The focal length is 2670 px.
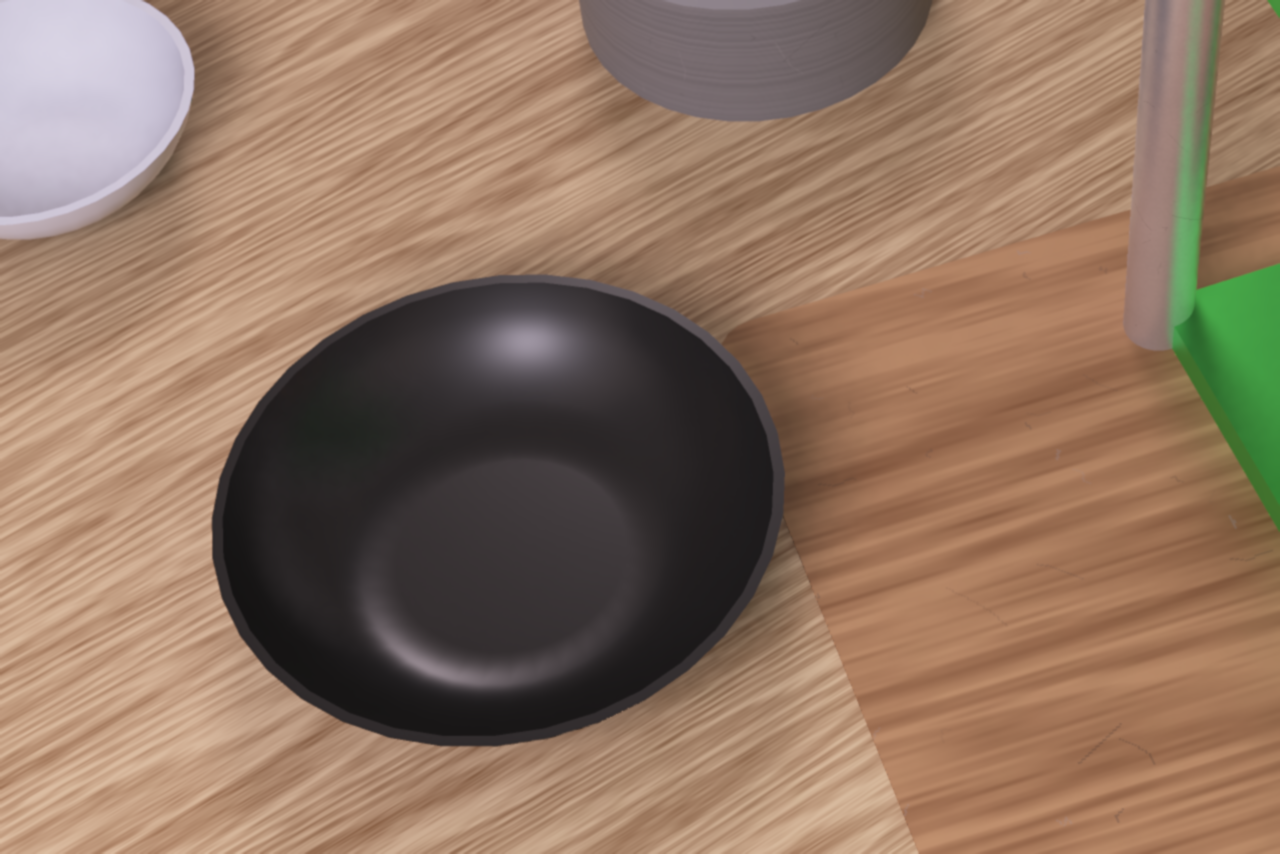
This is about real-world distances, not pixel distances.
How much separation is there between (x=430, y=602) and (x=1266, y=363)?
24.0 cm

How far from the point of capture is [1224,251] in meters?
0.78

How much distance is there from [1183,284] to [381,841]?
26.6 cm

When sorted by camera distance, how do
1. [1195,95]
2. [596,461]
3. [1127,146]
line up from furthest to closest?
1. [1127,146]
2. [596,461]
3. [1195,95]

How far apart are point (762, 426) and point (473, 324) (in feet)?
0.32

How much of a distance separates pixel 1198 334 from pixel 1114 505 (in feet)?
0.19

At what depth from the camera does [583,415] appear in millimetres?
756

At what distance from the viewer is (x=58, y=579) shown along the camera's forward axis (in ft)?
2.46

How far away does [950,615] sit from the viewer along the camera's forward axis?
71.1 centimetres

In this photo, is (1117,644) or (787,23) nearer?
(1117,644)

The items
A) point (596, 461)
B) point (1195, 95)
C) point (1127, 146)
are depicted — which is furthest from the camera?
point (1127, 146)

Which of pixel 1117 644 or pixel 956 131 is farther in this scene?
pixel 956 131

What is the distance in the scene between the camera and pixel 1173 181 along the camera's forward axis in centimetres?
70.0

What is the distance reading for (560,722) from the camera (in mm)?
678

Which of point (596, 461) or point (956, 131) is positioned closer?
point (596, 461)

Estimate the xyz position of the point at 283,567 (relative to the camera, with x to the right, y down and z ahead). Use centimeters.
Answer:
(-9.7, 3.8, 72.5)

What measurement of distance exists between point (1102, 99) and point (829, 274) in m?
0.11

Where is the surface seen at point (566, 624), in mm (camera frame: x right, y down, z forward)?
(-20, 53, 718)

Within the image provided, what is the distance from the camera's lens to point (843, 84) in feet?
2.70

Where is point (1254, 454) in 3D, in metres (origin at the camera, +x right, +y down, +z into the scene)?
(0.166, 0.007, 0.720)

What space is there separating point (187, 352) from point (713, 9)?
187 millimetres

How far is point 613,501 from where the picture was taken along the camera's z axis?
29.17 inches

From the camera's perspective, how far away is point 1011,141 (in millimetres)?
812
